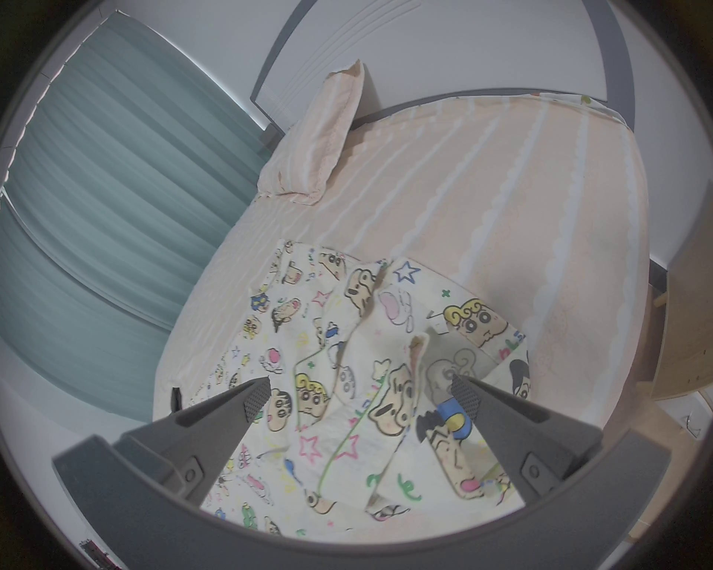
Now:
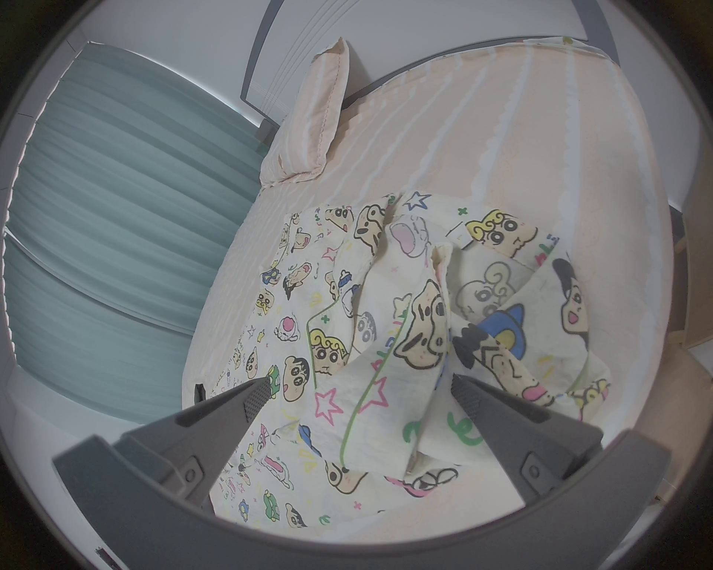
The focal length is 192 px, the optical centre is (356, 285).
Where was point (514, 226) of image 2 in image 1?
[487, 318]
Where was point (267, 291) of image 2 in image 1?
[255, 317]
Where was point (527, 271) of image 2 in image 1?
[490, 361]
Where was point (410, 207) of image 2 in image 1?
[399, 278]
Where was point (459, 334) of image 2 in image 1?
[422, 414]
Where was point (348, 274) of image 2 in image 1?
[335, 327]
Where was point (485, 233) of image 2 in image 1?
[461, 319]
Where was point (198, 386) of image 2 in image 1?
[175, 390]
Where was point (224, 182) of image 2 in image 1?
[222, 180]
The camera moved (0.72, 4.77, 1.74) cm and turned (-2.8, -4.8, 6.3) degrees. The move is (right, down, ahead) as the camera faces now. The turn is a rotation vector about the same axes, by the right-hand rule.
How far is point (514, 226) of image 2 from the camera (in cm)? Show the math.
In image 1: (487, 318)
Lens distortion: too large to triangulate
Depth ≈ 10.5 cm
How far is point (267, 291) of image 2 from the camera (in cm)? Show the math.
In image 1: (255, 317)
Lens distortion: too large to triangulate
Depth ≈ 30.8 cm
